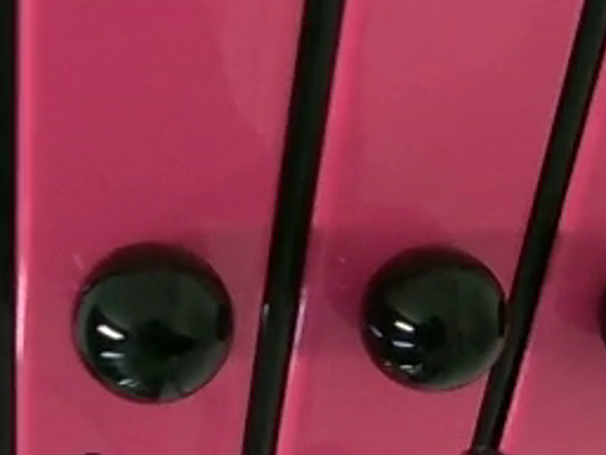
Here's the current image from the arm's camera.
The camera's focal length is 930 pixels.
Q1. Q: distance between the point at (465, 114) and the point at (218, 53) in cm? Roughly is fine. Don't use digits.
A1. Five centimetres

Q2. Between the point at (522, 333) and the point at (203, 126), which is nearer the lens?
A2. The point at (203, 126)

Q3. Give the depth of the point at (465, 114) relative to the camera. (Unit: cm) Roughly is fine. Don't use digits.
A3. Nineteen centimetres

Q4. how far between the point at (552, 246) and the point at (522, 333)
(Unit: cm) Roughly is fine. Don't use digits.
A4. Two centimetres

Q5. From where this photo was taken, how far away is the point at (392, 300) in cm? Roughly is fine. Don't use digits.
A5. Nineteen centimetres

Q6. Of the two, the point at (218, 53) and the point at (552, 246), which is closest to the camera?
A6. The point at (218, 53)

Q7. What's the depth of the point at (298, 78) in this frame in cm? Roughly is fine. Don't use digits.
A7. Eighteen centimetres

